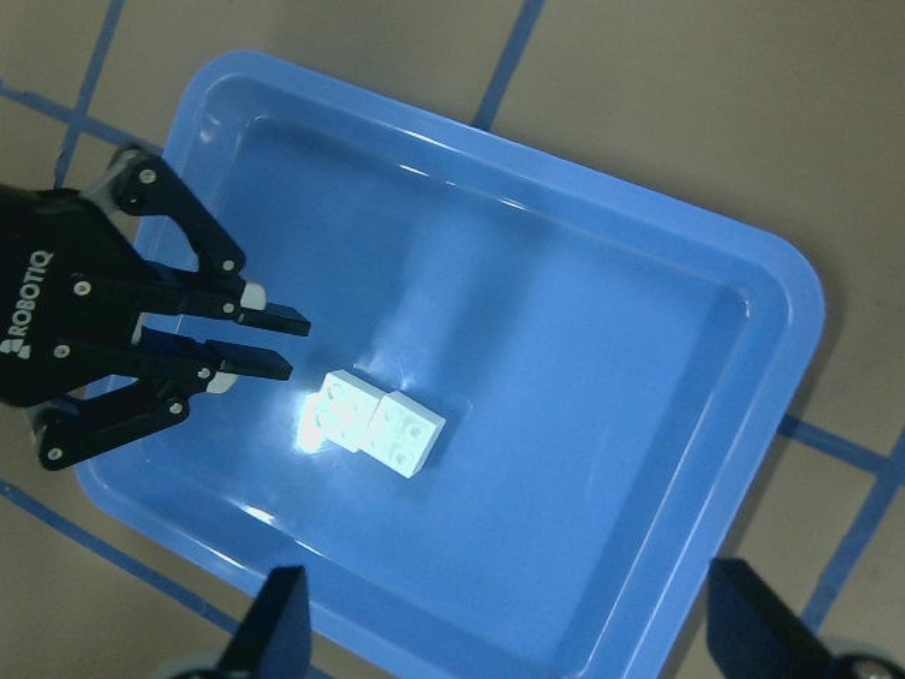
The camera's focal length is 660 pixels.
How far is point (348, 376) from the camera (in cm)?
35.1
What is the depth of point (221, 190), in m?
0.372
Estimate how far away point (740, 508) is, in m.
0.315
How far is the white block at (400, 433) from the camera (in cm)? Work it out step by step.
Real size ≈ 3.4 cm
Edges: (384, 462), (418, 405)
Apparent size = √((418 − 384)² + (462 − 405)²) = 66 px
Depth = focal length × real size ÷ apparent size = 660 × 3.4 ÷ 66 = 34.0 cm
